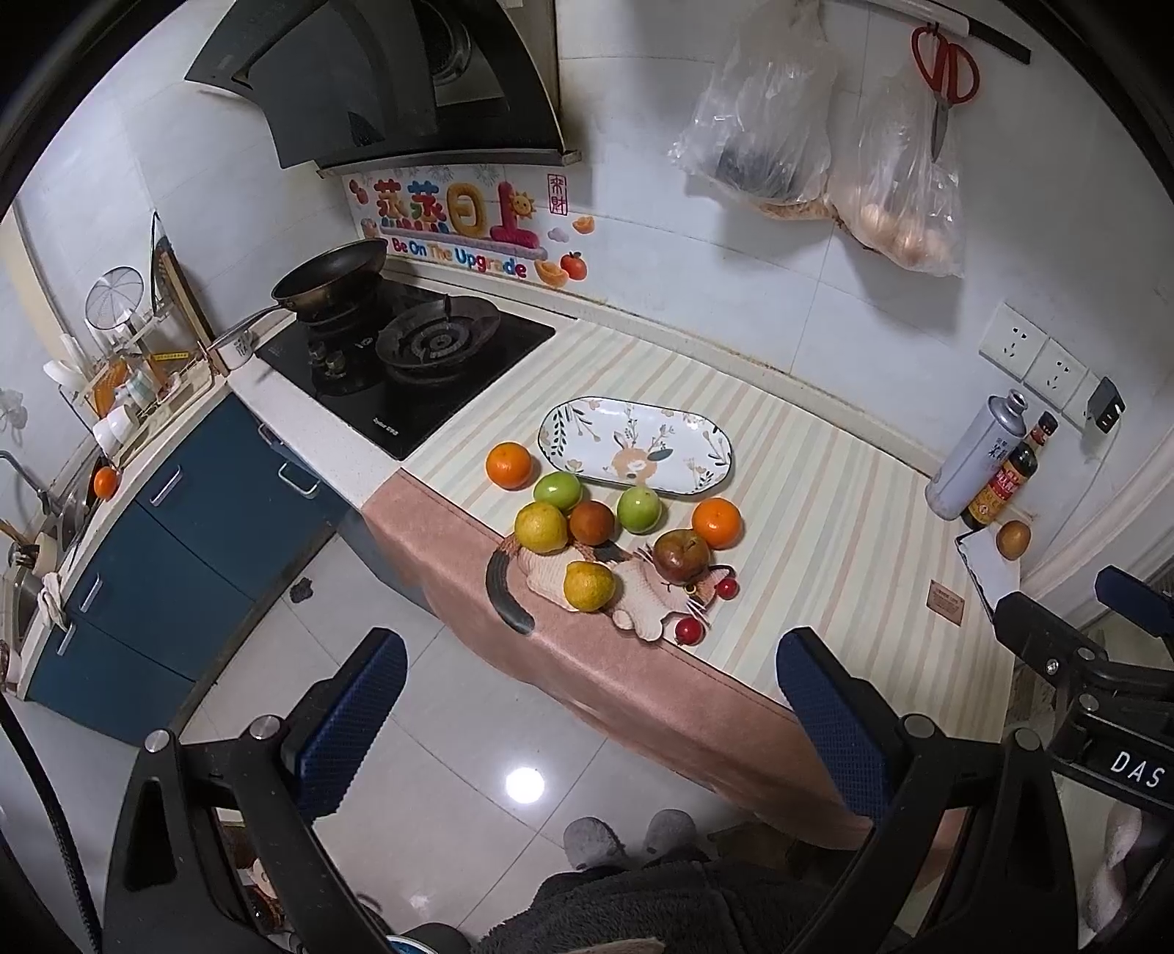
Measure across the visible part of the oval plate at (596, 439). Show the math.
Physical size ≈ 28.3 cm
Edge pixels: (539, 428), (731, 461)
Size in the image = √((731 - 539)² + (461 - 428)²) = 195 px
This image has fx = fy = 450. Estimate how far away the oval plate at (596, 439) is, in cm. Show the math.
Depth = focal length × physical size / size in the image = 450 × 28.3 / 195 = 65.3 cm
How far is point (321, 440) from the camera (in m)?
0.699
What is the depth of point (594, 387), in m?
0.747
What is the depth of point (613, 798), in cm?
101.4
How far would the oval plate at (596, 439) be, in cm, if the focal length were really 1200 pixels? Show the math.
Depth = focal length × physical size / size in the image = 1200 × 28.3 / 195 = 174.2 cm
